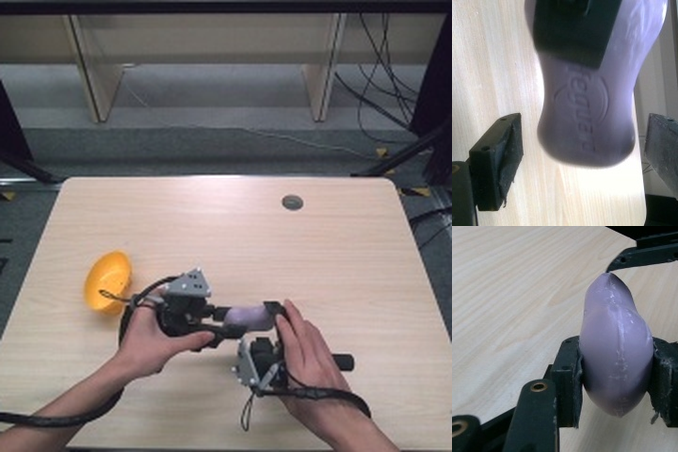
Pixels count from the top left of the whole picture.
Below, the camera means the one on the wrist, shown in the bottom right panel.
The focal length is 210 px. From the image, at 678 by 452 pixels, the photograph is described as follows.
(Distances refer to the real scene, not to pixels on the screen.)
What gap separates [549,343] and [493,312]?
0.07 metres

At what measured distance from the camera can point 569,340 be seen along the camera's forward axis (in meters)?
0.11

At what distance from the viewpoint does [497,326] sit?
236 mm

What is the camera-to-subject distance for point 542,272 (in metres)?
0.31

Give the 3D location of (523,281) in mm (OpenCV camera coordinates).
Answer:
(-55, -77, 289)

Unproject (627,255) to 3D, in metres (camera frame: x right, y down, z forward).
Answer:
(0.036, -0.048, 0.113)

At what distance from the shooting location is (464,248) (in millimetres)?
316

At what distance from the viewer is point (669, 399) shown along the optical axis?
2.79 inches

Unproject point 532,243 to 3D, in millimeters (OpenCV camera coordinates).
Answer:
(-52, -158, 353)

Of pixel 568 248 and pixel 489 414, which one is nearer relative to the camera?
pixel 489 414

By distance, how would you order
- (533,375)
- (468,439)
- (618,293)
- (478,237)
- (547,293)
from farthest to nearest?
(478,237) > (547,293) > (533,375) > (618,293) > (468,439)

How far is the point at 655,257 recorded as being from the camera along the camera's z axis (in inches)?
4.24

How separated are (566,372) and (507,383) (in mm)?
135

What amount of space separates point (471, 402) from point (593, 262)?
275 mm

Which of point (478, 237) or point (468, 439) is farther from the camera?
point (478, 237)

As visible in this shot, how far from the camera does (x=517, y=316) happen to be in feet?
0.82

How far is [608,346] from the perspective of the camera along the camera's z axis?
0.08 metres

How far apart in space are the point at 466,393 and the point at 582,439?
0.10 meters

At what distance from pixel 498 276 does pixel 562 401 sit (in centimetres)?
25.2

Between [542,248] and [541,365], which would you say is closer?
[541,365]

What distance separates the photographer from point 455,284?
0.880ft

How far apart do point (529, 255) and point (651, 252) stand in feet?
0.85

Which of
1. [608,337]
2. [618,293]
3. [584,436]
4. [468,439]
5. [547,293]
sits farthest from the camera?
[547,293]
